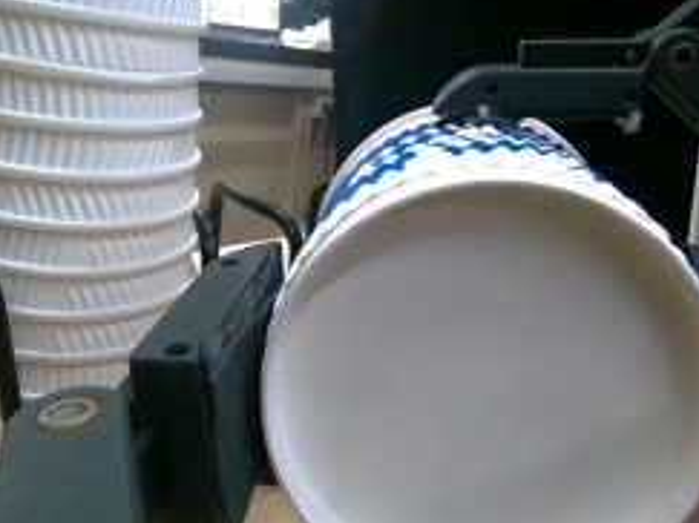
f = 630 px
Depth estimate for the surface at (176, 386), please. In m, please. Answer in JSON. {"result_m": 0.075}
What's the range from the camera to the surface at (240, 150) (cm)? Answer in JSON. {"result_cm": 182.3}
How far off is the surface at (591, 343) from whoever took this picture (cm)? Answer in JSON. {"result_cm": 7.7}
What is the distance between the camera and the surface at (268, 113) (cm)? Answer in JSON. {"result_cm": 184.0}
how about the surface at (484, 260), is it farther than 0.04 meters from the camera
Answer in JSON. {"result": true}
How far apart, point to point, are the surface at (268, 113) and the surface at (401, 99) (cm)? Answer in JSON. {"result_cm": 50.9}
